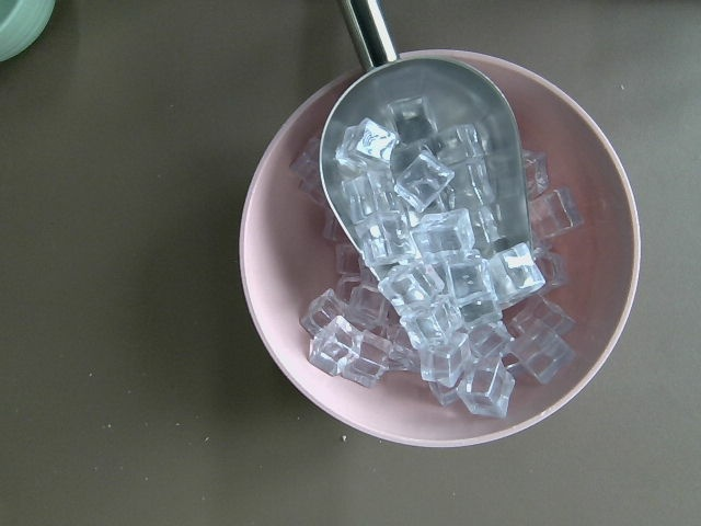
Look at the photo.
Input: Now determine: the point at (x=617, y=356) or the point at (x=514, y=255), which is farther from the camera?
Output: the point at (x=617, y=356)
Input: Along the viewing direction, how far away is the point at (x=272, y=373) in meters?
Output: Estimated at 0.363m.
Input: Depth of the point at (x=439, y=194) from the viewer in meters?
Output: Around 0.259m.
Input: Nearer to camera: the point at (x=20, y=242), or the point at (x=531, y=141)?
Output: That would be the point at (x=531, y=141).
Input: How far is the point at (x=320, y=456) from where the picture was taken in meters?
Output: About 0.361m.
